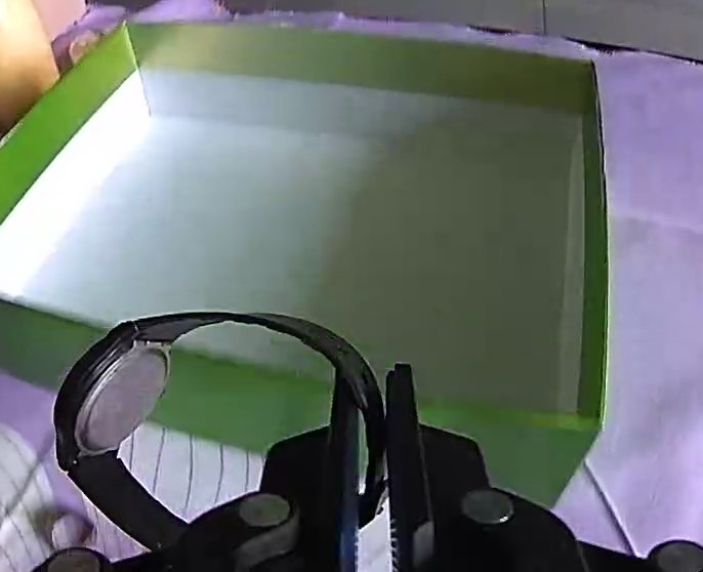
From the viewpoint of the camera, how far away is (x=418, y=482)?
8.9 cm

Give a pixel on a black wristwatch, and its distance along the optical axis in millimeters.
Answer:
(140,394), 126 millimeters

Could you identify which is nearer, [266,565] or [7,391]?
[266,565]

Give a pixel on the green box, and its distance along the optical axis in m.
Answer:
[58, 163], 0.317 m

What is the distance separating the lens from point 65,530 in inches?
8.74

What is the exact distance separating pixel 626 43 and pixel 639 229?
3.955 feet

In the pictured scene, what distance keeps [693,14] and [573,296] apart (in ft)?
5.055

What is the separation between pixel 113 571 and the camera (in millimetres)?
72

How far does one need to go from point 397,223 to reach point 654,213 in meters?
0.144

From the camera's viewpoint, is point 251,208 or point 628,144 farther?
point 628,144

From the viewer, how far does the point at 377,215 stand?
32.4 centimetres

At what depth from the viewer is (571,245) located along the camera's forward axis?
29.9 centimetres

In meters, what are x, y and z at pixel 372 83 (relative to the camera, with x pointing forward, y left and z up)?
(0.332, -0.011, 0.110)

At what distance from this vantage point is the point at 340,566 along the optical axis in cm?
7.6

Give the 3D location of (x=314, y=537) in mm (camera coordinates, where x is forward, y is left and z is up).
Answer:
(81, 5, -34)

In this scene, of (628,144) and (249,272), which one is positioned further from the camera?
(628,144)

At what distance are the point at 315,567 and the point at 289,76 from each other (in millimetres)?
310

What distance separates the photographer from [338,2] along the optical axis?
4.758 ft

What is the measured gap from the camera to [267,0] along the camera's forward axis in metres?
1.486
